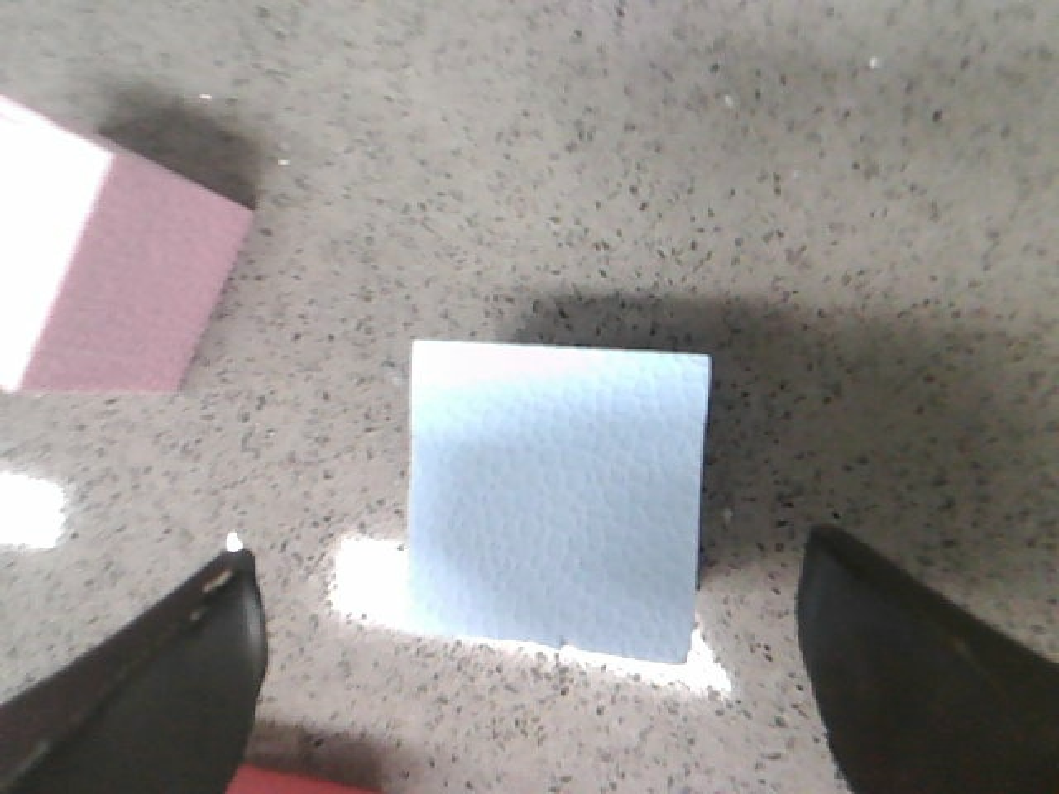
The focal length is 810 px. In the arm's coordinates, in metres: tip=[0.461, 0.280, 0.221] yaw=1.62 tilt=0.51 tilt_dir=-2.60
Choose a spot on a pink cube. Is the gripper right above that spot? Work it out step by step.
Pink cube: pixel (119, 248)
Where the gripper would land: (597, 562)
Offset right in the image ≈ -0.115 m
Offset up in the image ≈ 0.071 m
Image right, in the arm's axes = (cos(yaw), sin(yaw)) = (cos(1.62), sin(1.62)) = (-0.049, 0.999)
Image up, in the arm's axes = (-sin(yaw), cos(yaw)) = (-0.999, -0.049)
Move = offset right · image right + offset up · image up = -0.115 · (-0.049, 0.999) + 0.071 · (-0.999, -0.049) = (-0.065, -0.118) m
Goal = tip + move = (0.461, 0.280) + (-0.065, -0.118) = (0.396, 0.162) m
Length of the move = √((-0.065)² + (-0.118)²) = 0.135 m
Lined up (within 0.02 m)? 0.135 ≥ 0.02, so no
